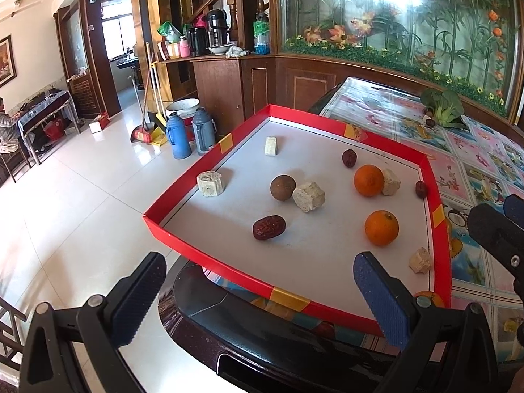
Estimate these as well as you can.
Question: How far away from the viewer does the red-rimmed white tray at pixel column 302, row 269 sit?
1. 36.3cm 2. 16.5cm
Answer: 2

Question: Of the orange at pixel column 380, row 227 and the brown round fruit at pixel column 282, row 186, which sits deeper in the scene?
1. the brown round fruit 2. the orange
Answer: 1

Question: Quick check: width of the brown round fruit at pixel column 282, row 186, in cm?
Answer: 2.2cm

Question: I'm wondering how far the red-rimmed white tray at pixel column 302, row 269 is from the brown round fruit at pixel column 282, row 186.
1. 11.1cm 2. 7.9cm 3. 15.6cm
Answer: 2

